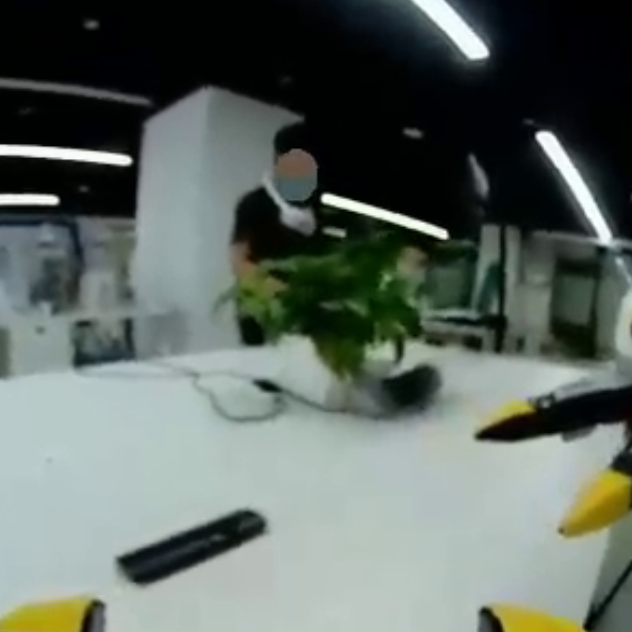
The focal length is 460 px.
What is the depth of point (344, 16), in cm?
225.6
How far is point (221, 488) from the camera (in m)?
0.515
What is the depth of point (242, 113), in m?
3.174
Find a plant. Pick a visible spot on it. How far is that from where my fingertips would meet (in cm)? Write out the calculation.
Where the fingertips would meet: pixel (288, 557), depth ≈ 12.4 cm
Plant: pixel (348, 298), depth ≈ 76.7 cm
Ahead = object depth − fingertip depth = 76.7 − 12.4 = 64.3 cm
Right of the fingertips ≈ 8.9 cm
Down from the fingertips ≈ -19.1 cm
Straight-line distance = √(ahead² + right² + down²) = √(64.3² + 8.9² + (-19.1)²) = 67.7 cm
